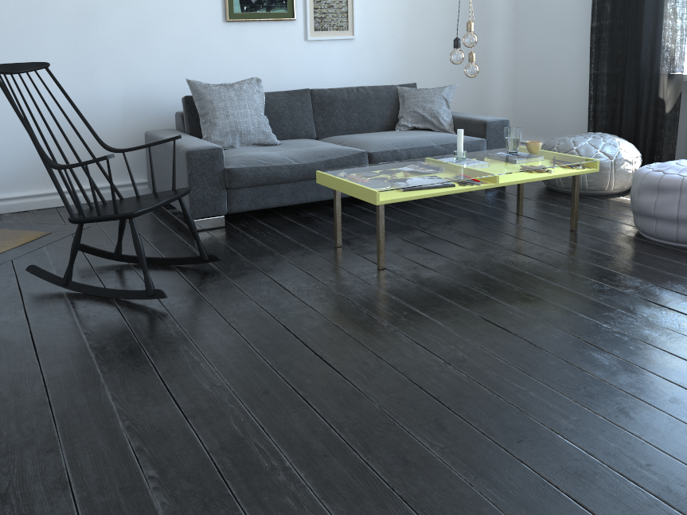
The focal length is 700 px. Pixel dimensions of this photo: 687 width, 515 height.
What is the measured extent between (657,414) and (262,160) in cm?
268

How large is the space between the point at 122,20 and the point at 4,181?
1.32 metres

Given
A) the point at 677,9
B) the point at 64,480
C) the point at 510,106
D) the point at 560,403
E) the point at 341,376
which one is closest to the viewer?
the point at 64,480

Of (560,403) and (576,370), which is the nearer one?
(560,403)

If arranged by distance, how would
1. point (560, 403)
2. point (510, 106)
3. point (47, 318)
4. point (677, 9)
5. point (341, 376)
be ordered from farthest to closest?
point (510, 106), point (677, 9), point (47, 318), point (341, 376), point (560, 403)

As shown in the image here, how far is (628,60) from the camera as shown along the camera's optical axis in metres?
5.05

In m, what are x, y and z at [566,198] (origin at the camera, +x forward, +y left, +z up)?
(4.65, -1.47, 0.39)

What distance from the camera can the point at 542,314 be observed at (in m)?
2.80

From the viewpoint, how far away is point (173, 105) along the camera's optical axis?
4.90 meters

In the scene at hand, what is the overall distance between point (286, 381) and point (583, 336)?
109 centimetres

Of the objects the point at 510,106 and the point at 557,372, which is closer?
the point at 557,372

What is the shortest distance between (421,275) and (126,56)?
2.73m

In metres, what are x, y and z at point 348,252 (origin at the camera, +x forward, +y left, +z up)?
(3.60, -0.02, 0.03)

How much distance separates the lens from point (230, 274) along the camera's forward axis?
3.32 meters

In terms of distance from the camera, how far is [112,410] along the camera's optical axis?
2.15 meters

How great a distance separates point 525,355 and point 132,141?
3.37 meters

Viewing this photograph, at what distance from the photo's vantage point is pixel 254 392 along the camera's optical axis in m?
2.24

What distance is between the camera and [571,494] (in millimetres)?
1760

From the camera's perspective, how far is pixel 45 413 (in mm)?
2134

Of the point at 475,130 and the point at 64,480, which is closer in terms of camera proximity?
the point at 64,480

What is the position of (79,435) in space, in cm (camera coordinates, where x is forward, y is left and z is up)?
(202, 74, -50)

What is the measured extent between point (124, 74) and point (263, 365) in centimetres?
305

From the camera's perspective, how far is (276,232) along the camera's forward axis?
400 cm
